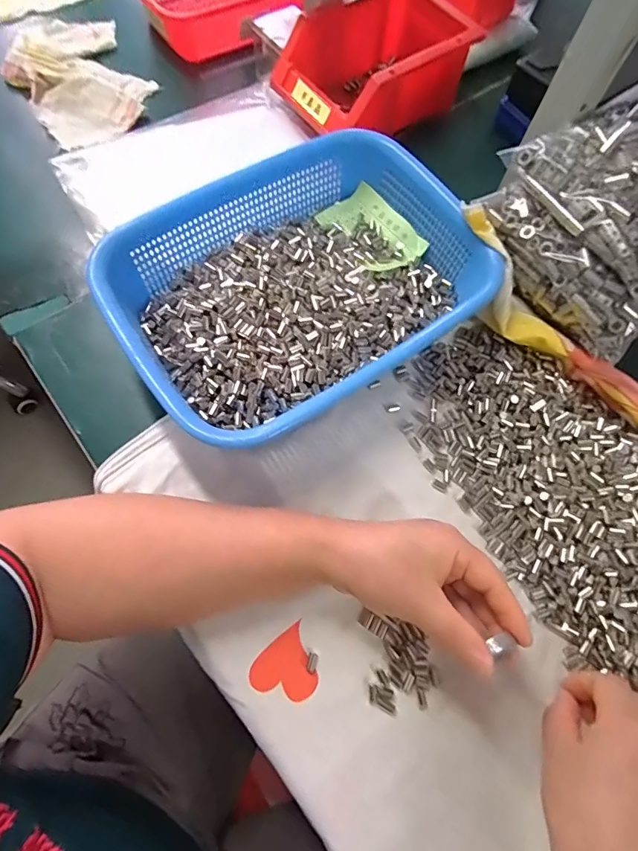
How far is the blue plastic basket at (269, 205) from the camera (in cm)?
36.3
